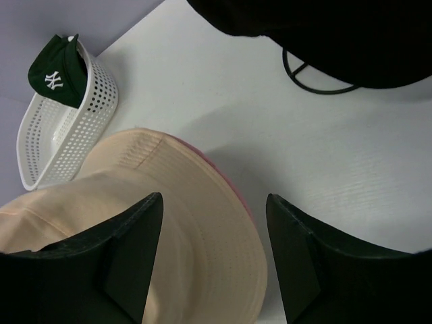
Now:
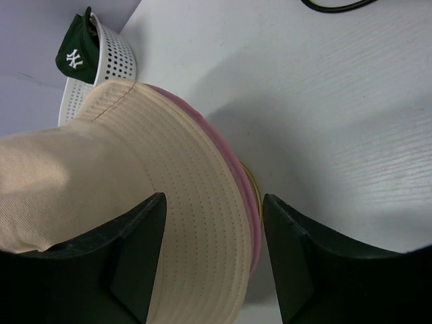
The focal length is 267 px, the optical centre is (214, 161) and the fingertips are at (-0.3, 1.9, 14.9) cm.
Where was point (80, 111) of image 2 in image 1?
[114, 156]
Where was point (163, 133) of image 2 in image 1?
[197, 183]
